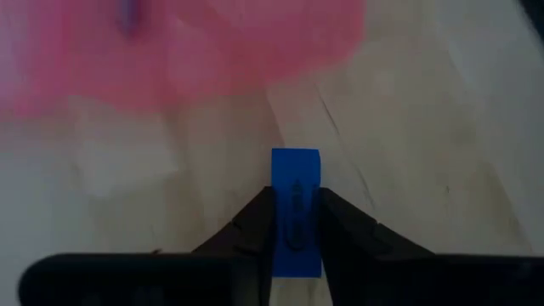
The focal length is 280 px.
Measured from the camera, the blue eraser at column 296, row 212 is 9.8 centimetres away.
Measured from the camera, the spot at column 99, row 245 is 12.2 centimetres away.
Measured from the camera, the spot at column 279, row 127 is 13.5 centimetres away.
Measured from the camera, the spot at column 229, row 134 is 13.3 centimetres away.
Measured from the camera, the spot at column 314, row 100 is 13.8 centimetres away.
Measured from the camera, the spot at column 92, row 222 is 12.3 centimetres away.
